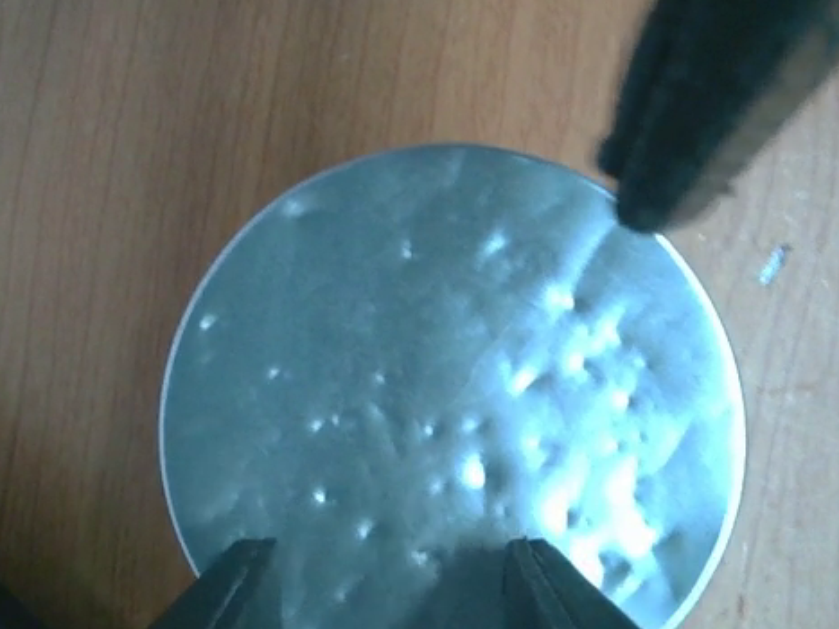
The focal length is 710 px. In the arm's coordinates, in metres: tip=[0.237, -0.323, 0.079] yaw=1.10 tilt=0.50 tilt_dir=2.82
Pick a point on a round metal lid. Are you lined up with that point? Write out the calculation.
Round metal lid: pixel (435, 363)
Spot straight below the gripper: (397, 577)
Offset right in the image ≈ 0.005 m
Offset up in the image ≈ 0.030 m
Image right, in the arm's axes = (cos(yaw), sin(yaw)) = (cos(1.10), sin(1.10)) = (0.454, 0.891)
Image up, in the arm's axes = (-sin(yaw), cos(yaw)) = (-0.891, 0.454)
Move = offset right × image right + offset up × image up = 0.005 × (0.454, 0.891) + 0.030 × (-0.891, 0.454) = (-0.024, 0.018) m
Goal = tip + move = (0.237, -0.323) + (-0.024, 0.018) = (0.213, -0.305) m
Length of the move = √((-0.024)² + 0.018²) = 0.030 m
Lined up (within 0.02 m)? 0.030 ≥ 0.02, so no
